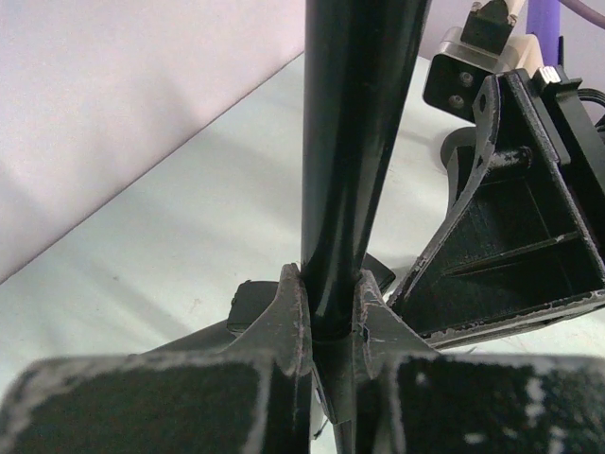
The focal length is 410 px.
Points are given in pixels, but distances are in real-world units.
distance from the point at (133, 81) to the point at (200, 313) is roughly 26.0 centimetres
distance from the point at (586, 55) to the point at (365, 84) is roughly 72.7 centimetres
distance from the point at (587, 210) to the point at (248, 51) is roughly 53.7 centimetres
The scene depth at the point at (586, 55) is 58.9 centimetres.
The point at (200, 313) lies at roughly 42.6 centimetres from the camera.
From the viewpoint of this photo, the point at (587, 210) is 14.3 centimetres away.
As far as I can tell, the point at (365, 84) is 6.2 centimetres from the camera.
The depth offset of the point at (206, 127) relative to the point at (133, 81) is 12.4 centimetres.
